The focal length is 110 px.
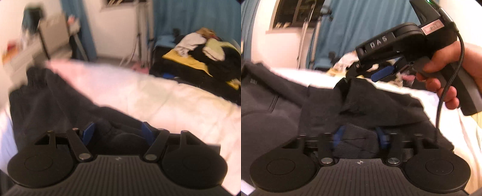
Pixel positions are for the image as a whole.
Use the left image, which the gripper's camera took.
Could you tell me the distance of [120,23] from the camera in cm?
119.7

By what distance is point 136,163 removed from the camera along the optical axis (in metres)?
0.05

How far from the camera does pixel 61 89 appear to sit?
0.27m

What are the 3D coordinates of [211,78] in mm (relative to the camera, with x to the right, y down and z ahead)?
(609, -122, 548)

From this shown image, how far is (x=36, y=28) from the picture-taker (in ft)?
3.27

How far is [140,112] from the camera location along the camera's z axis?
0.26 meters

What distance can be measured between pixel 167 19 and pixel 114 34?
0.75 meters

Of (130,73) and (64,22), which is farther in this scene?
(64,22)

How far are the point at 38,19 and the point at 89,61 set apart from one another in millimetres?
1121

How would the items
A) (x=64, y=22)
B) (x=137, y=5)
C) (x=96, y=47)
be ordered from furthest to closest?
1. (x=96, y=47)
2. (x=64, y=22)
3. (x=137, y=5)

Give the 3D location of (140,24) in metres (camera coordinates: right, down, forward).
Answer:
(0.195, -0.673, 0.867)

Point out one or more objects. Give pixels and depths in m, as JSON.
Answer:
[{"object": "white quilted bed cover", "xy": [150, 96], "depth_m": 0.285}]

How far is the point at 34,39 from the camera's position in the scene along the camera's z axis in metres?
0.87

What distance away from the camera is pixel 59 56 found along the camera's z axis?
1.15m

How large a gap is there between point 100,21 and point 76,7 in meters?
0.43

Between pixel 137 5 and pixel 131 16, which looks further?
pixel 131 16

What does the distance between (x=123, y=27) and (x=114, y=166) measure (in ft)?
4.87

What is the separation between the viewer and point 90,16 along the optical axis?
1289 millimetres
